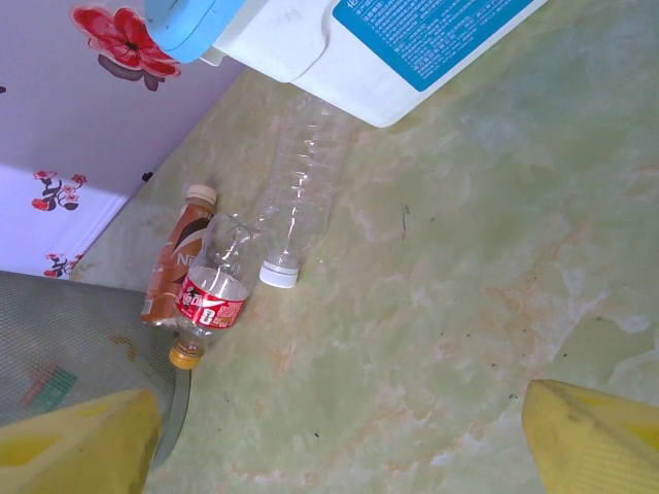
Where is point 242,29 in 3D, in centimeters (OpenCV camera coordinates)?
(-4.5, -11.0, 20.0)

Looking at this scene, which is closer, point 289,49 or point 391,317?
point 289,49

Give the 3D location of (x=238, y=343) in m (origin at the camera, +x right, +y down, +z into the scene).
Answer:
(-0.094, 0.095, 0.400)

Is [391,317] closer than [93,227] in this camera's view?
Yes

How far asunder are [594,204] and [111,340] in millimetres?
436

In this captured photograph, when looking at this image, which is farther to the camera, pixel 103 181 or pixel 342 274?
pixel 103 181

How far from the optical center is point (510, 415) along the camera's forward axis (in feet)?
0.733

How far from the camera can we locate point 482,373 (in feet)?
0.780

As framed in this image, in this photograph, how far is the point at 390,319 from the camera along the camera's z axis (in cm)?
28.8

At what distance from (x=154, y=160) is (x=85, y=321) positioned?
0.302 m

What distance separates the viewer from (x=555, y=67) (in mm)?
243

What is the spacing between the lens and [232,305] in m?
0.366

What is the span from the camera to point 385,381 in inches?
11.04

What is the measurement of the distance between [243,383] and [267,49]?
0.964ft

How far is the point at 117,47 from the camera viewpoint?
0.458m

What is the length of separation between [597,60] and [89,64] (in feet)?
1.677

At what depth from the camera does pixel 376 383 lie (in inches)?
11.23
